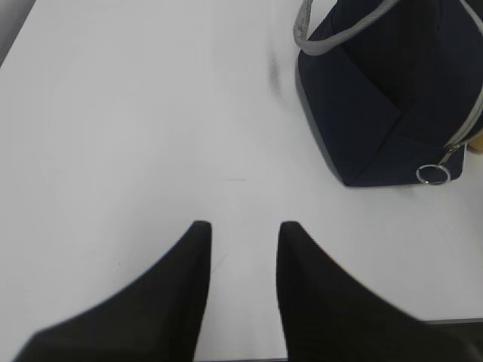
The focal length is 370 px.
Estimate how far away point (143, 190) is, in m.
0.44
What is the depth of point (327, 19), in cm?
45.5
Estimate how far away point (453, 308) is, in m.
0.35
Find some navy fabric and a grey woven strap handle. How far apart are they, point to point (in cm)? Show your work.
Navy fabric: pixel (391, 93), depth ≈ 35.9 cm
Grey woven strap handle: pixel (312, 48), depth ≈ 41.2 cm
Difference in the image plane ≈ 8.9 cm
Depth difference = 41.2 - 35.9 = 5.3 cm
Total distance = √(difference in the image plane² + depth difference²) = √(8.9² + 5.3²) = 10.4 cm
